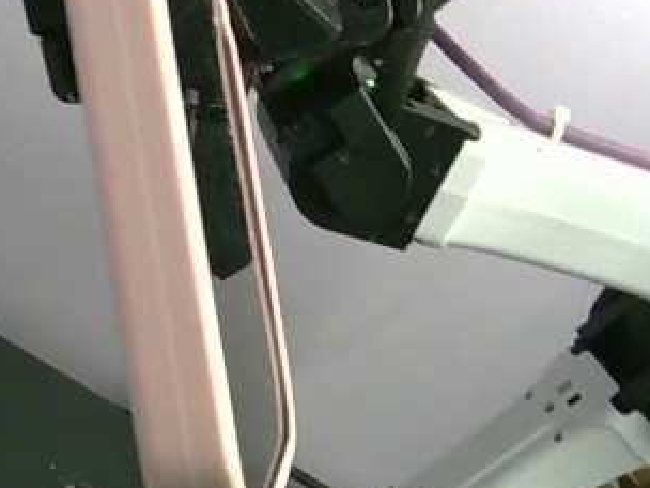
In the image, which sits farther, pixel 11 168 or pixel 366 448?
pixel 366 448

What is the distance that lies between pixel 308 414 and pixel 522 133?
0.535m

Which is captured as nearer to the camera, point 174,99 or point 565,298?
point 174,99

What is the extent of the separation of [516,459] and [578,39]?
379 mm

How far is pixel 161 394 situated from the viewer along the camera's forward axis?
0.327 ft

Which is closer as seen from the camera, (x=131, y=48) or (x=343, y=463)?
(x=131, y=48)

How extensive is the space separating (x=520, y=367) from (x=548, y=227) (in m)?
0.484

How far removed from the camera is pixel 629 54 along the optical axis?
28.22 inches

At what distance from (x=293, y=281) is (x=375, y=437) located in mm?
193

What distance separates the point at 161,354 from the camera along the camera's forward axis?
0.327 feet

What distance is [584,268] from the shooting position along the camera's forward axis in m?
0.392

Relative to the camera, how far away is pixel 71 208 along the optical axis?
73.4 centimetres

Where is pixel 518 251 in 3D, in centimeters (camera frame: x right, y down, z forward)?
(8.3, 0.3, 37.7)

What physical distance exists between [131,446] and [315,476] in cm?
23.1

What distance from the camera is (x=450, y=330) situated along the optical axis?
0.812 metres

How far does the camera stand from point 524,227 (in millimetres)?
371

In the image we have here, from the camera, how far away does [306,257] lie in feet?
2.539

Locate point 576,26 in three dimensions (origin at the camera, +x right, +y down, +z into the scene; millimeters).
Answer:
(200, -175, 704)

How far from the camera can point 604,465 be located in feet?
1.538

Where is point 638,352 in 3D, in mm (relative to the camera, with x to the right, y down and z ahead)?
(161, 56, 454)

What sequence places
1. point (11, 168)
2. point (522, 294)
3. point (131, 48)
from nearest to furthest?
point (131, 48) → point (11, 168) → point (522, 294)

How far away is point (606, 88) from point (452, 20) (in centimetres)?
14.4

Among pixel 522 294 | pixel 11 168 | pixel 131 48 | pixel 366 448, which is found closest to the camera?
pixel 131 48
